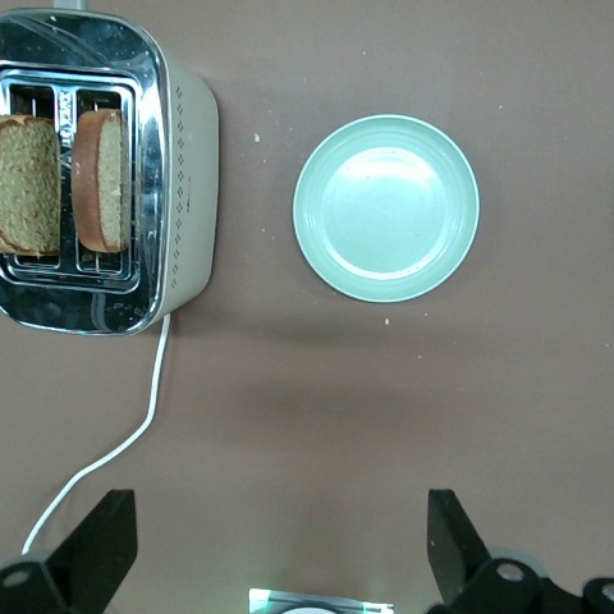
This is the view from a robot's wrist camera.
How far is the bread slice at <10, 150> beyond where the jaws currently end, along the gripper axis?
0.208 meters
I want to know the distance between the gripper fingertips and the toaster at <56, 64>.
0.365 meters
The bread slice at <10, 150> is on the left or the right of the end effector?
Left
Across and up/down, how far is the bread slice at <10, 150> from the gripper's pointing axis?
0.212 meters left, 0.163 meters up
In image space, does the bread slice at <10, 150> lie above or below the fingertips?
Above
